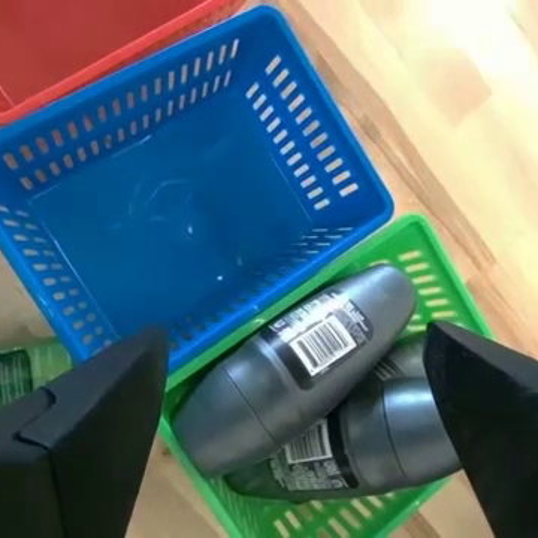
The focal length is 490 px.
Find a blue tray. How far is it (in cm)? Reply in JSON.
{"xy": [174, 209], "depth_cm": 25.5}
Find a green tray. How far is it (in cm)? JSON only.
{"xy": [443, 284], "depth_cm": 23.9}
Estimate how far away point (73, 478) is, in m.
0.064
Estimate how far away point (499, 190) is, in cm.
31.8
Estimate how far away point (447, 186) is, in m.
0.307
